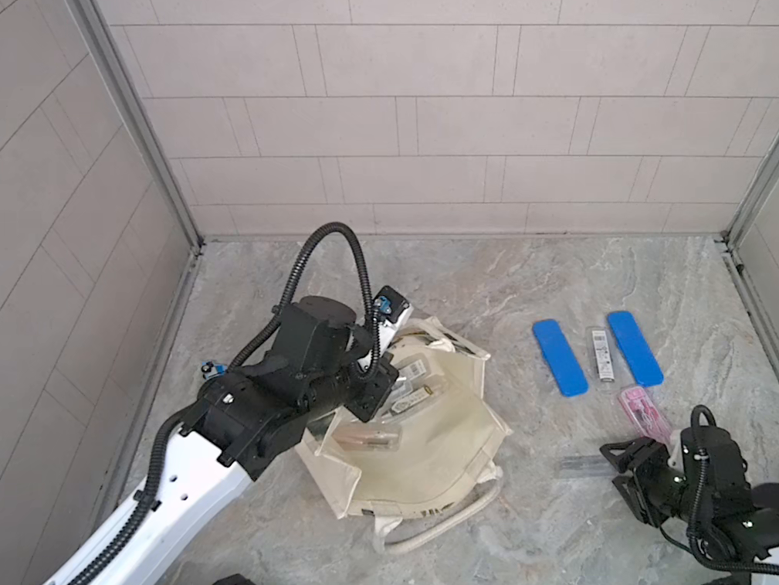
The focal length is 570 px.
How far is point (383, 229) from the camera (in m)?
1.239
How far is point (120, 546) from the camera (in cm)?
40.5
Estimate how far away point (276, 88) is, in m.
0.986
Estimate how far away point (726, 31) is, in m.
0.916
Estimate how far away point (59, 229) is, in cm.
83.0
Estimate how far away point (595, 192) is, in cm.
116.9
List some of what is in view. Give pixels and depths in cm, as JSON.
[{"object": "clear case with pink compass", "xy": [351, 437], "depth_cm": 88.2}, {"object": "cream canvas tote bag", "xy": [426, 466], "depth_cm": 83.2}]
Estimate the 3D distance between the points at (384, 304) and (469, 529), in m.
0.424
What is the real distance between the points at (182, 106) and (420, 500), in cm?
79.3
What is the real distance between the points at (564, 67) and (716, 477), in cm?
67.7
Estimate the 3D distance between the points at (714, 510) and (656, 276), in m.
0.584
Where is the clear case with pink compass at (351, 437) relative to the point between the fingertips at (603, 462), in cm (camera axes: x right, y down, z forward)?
-38.2, -2.8, 3.2
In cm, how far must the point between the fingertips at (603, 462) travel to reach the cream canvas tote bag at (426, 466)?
26.5
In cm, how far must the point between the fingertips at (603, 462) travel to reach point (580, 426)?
9.5
